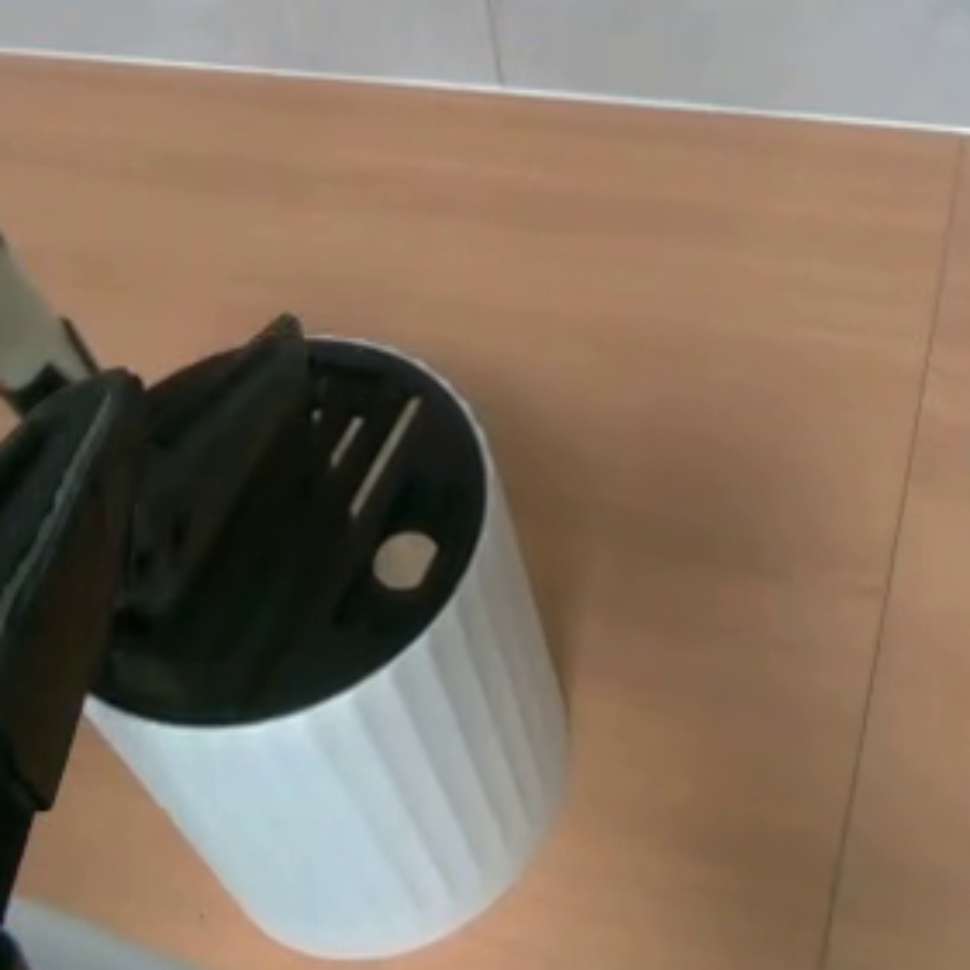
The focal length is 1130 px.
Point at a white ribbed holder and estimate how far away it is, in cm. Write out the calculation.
Position in the image: (364, 809)
Opposite edges: (207, 862), (538, 625)
Size in the image = √((538 − 207)² + (862 − 625)²) = 407 px
Physical size ≈ 14.2 cm
Depth = focal length × physical size ÷ size in the image = 1130 × 14.2 ÷ 407 = 39.4 cm
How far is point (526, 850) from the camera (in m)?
0.461
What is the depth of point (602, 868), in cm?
46.5
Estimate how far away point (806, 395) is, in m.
0.617
